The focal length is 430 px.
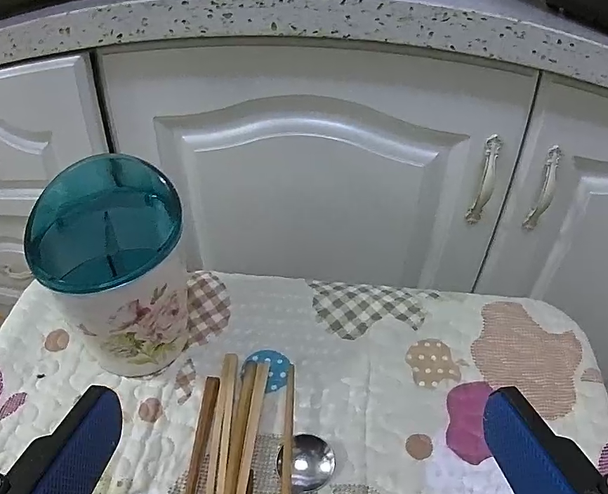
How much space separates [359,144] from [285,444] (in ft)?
0.941

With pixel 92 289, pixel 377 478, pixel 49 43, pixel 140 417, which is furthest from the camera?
pixel 49 43

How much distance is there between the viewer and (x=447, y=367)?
33.9 centimetres

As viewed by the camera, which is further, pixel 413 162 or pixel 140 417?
pixel 413 162

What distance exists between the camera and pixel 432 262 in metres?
0.508

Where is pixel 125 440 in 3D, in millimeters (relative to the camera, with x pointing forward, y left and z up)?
(280, 133, -143)

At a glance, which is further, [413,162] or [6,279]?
[6,279]

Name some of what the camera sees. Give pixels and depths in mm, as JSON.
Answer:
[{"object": "patchwork cloth", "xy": [433, 403], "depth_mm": 314}, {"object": "metal spoon", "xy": [307, 462], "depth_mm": 275}, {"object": "white flowered utensil holder", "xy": [138, 315], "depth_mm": 275}]

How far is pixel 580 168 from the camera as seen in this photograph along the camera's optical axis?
1.306ft

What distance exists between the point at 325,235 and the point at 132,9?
319mm

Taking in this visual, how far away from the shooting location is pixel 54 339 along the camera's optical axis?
1.135 ft

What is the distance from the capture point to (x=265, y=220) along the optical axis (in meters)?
0.493

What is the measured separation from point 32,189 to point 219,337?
33.5cm

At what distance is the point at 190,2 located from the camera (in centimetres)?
32.1

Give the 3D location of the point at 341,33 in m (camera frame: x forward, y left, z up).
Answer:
(0.331, -0.032, 0.180)

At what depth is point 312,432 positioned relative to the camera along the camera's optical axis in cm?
29.5

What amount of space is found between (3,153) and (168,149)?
0.225 m

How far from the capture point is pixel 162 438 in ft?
0.931
